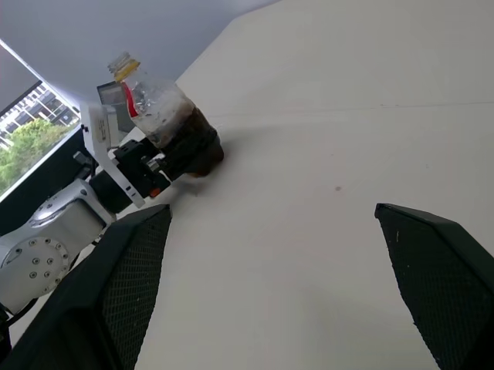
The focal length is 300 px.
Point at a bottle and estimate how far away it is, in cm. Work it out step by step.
Position in the image: (165, 115)
Opposite edges: (127, 52), (205, 175)
Apparent size = √((205 − 127)² + (175 − 52)²) = 146 px
True size ≈ 15.8 cm
Distance from the camera = focal length × true size ÷ apparent size = 300 × 15.8 ÷ 146 = 32.5 cm
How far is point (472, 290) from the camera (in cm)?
6.1
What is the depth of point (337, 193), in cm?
25.2
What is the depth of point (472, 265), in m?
0.062
